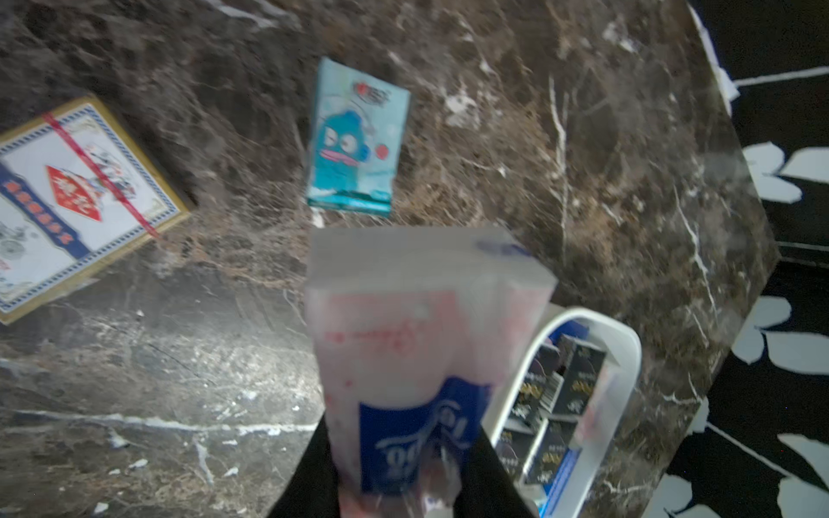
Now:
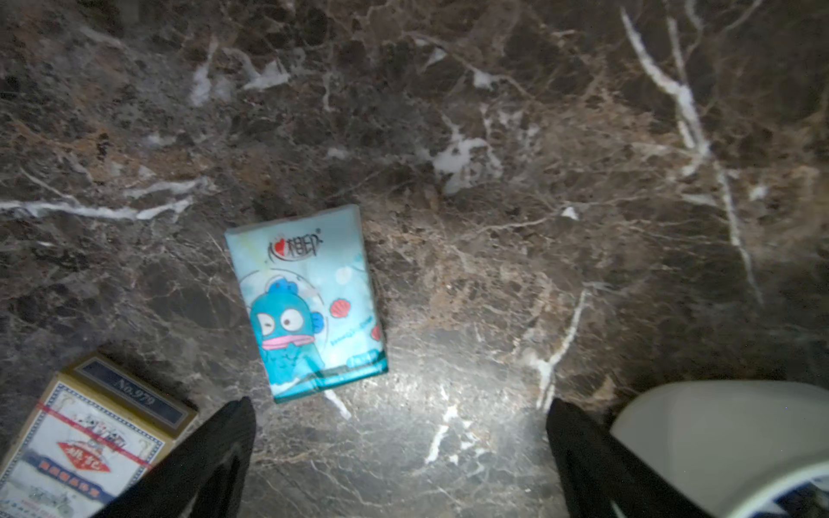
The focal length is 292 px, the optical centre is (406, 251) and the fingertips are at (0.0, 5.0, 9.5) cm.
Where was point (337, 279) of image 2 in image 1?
[388, 130]
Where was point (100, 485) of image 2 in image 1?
[78, 232]
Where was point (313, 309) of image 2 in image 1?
[365, 143]
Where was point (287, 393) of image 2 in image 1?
[324, 198]
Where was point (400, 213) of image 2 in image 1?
[417, 121]
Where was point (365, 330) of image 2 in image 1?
[389, 176]
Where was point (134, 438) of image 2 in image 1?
[148, 195]
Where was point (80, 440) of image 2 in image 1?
[80, 174]
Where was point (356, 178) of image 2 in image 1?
[399, 82]
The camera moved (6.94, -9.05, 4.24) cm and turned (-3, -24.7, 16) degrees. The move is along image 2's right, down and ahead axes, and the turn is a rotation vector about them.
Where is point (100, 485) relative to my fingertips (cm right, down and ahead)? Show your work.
Same point in image 1: (78, 232)
Lens distortion: small
Corrected for the turn = (78, 232) rotated by (3, 24.7, -16) degrees = (281, 276)
Shift in y = 276 - 485 = -209 px
Pixels from centre = 276 - 251 = 25 px
Depth = (focal length × move down - pixels from centre × move ahead) / shift = (292 × (-9.05) - 25 × 4.24) / (-209) = (-2642.6 - 106) / (-209) = -2748.6 / (-209) = 13.2 cm
Right of the camera ≈ -13.9 cm
Down from the camera ≈ 10.0 cm
Offset = (right, down, depth) - fingertips = (-13.9, 10.0, 13.2) - (0.0, 5.0, 9.5) = (-13.9, 5.0, 3.7) cm
Would the fingertips close on that exact spot? no
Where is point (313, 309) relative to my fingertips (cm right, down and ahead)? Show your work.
Same point in image 1: (365, 143)
Lens distortion: small
Corrected for the turn = (365, 143) rotated by (3, 24.7, -16) degrees = (460, 122)
Shift in y = 122 - 309 = -187 px
Pixels from centre = 122 - 251 = -129 px
Depth = (focal length × move down - pixels from centre × move ahead) / shift = (292 × (-9.05) - (-129) × 4.24) / (-187) = (-2642.6 - (-546.96)) / (-187) = -2095.64 / (-187) = 11.2 cm
Right of the camera = (x - centre x) × depth / focal length = (313 - 406) × 11.2 / 292 = -3.6 cm
Down from the camera = (y - centre y) × depth / focal length = (309 - 251) × 11.2 / 292 = 2.2 cm
Offset = (right, down, depth) - fingertips = (-3.6, 2.2, 11.2) - (0.0, 5.0, 9.5) = (-3.6, -2.8, 1.7) cm
Would the fingertips close on that exact spot? no
